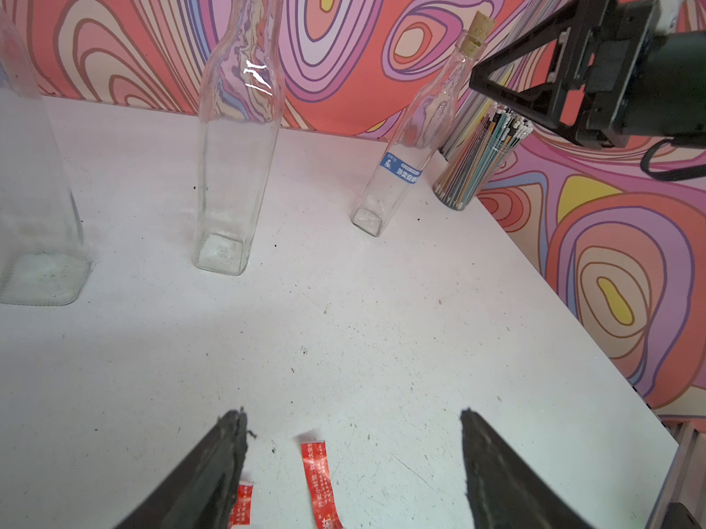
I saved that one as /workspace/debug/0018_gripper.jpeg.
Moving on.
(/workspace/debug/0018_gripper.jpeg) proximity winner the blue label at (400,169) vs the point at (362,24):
the blue label at (400,169)
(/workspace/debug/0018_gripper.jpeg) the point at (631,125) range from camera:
20.2 cm
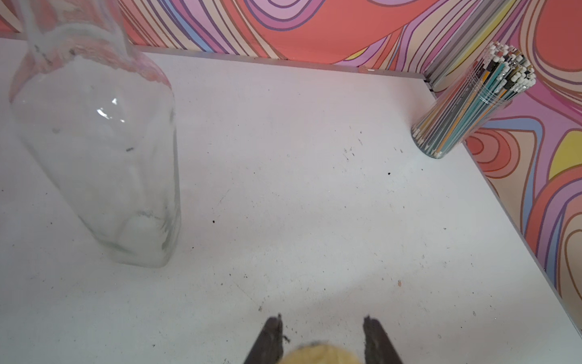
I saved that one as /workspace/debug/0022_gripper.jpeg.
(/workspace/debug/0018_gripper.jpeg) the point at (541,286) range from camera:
59.0 cm
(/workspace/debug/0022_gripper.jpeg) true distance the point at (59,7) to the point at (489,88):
47.1 cm
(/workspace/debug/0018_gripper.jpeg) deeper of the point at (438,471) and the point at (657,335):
the point at (657,335)
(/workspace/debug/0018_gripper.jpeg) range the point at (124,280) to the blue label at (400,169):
32.2 cm
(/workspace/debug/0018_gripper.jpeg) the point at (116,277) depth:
27.4 cm
